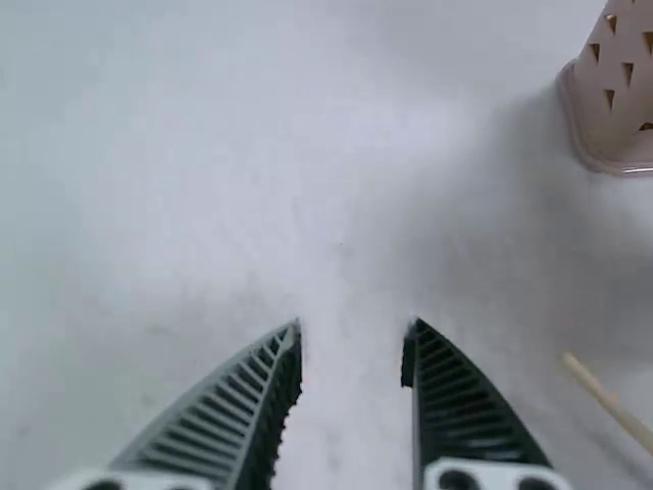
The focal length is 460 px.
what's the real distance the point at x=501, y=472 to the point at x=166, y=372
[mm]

161 mm

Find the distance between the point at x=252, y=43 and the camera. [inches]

10.4 in

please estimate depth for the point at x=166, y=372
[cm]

20.1 cm

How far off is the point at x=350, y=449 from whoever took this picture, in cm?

18.4 cm

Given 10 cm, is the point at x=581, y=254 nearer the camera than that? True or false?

false

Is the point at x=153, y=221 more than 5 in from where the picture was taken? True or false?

true

